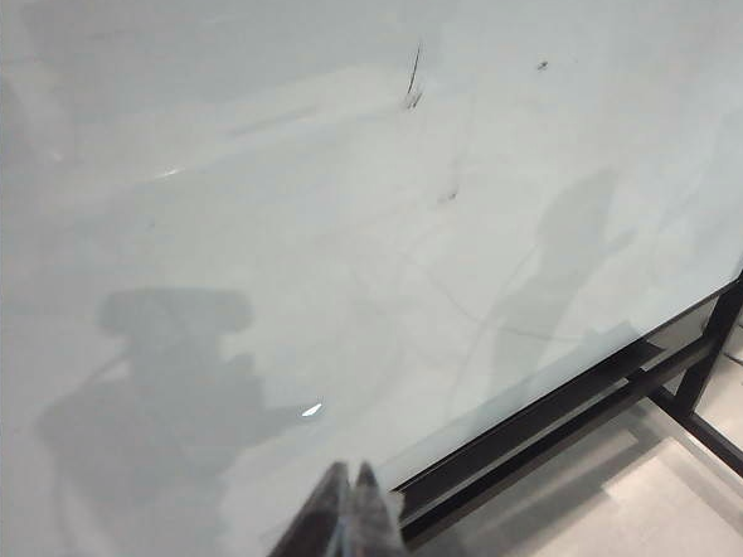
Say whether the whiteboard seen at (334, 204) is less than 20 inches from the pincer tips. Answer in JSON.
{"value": true}
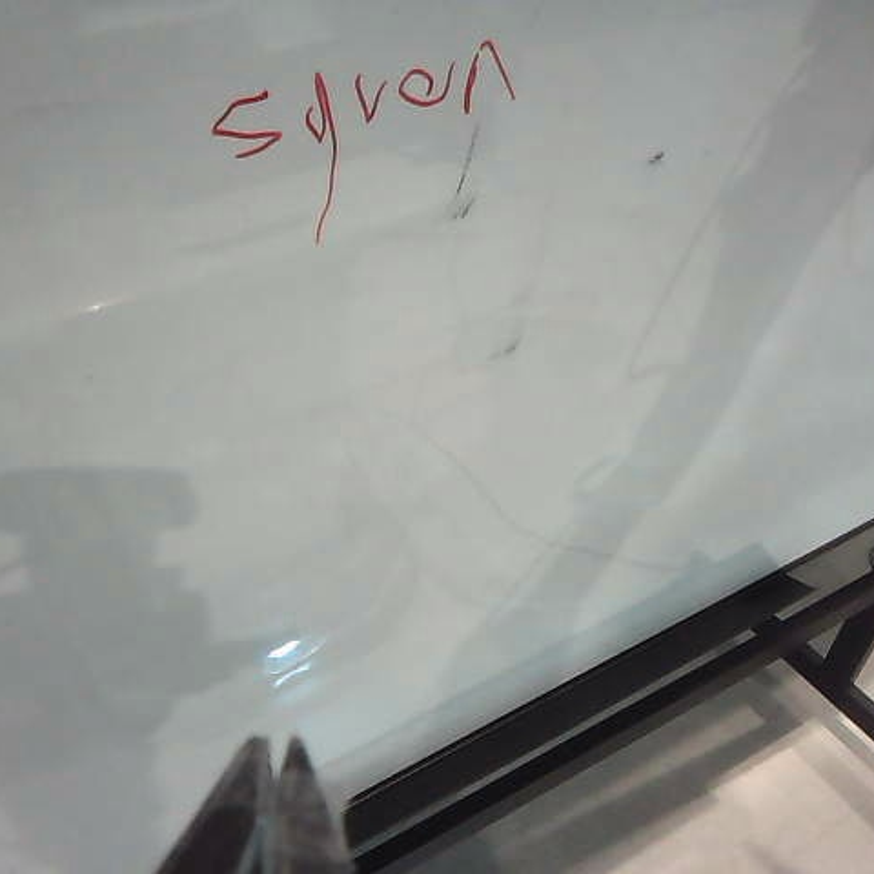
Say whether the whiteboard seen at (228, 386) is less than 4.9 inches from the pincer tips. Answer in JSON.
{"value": false}
